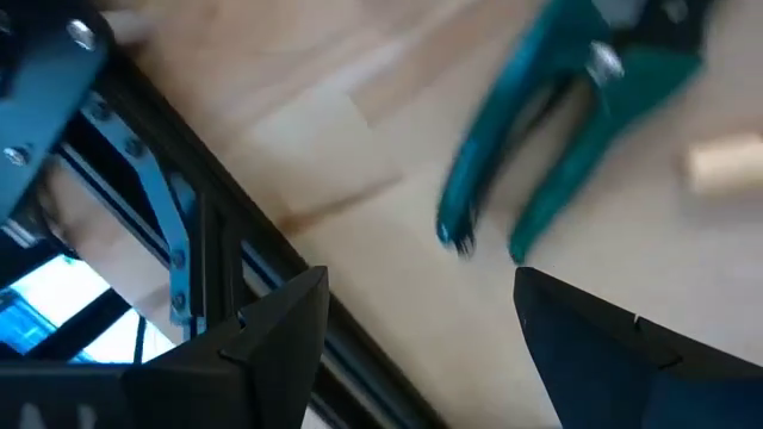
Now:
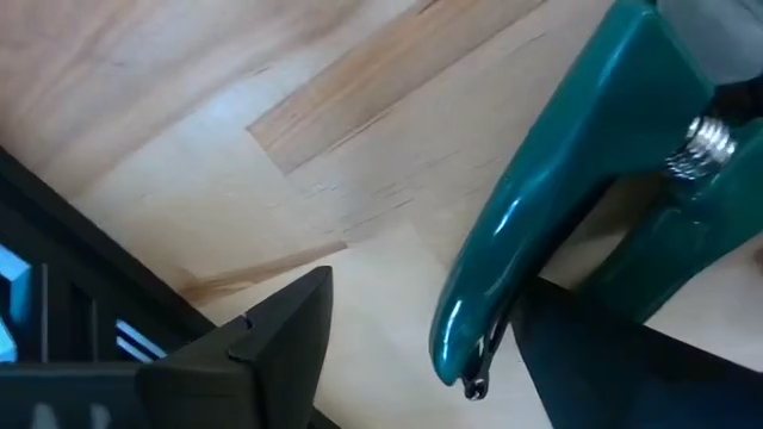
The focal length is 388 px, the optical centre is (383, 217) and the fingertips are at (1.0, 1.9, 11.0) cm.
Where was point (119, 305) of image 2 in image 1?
[242, 233]
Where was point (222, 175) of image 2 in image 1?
[327, 128]
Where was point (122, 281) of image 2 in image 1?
[244, 216]
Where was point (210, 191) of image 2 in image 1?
[317, 140]
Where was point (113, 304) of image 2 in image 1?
[239, 231]
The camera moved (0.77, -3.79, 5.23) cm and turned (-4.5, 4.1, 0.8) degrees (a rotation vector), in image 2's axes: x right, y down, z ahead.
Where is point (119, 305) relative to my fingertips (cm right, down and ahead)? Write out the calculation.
Match in image 1: (242, 233)
Lens distortion: small
Corrected for the turn = (242, 233) rotated by (4.5, -4.1, -0.8) degrees = (210, 205)
Shift in y = 205 - 305 = -100 px
Pixels from centre = 205 - 217 = -12 px
Depth = (focal length * move down - pixels from centre * move ahead) / shift = (388 * (-3.79) - (-12) * 5.23) / (-100) = (-1470.52 - (-62.76)) / (-100) = -1407.76 / (-100) = 14.1 cm
Right of the camera = (x - centre x) * depth / focal length = (119 - 383) * 14.1 / 388 = -9.6 cm
Down from the camera = (y - centre y) * depth / focal length = (305 - 217) * 14.1 / 388 = 3.2 cm
Offset = (right, down, depth) - fingertips = (-9.6, 3.2, 14.1) - (1.0, 1.9, 11.0) = (-10.6, 1.3, 3.1) cm
Between the fingers? no
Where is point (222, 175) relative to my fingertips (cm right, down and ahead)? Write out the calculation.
Match in image 1: (327, 128)
Lens distortion: small
Corrected for the turn = (327, 128) rotated by (4.5, -4.1, -0.8) degrees = (295, 95)
Shift in y = 95 - 175 = -80 px
Pixels from centre = 95 - 217 = -122 px
Depth = (focal length * move down - pixels from centre * move ahead) / shift = (388 * (-3.79) - (-122) * 5.23) / (-80) = (-1470.52 - (-638.06)) / (-80) = -832.46 / (-80) = 10.4 cm
Right of the camera = (x - centre x) * depth / focal length = (222 - 383) * 10.4 / 388 = -4.3 cm
Down from the camera = (y - centre y) * depth / focal length = (175 - 217) * 10.4 / 388 = -1.1 cm
Offset = (right, down, depth) - fingertips = (-4.3, -1.1, 10.4) - (1.0, 1.9, 11.0) = (-5.3, -3.0, -0.6) cm
Between the fingers? no
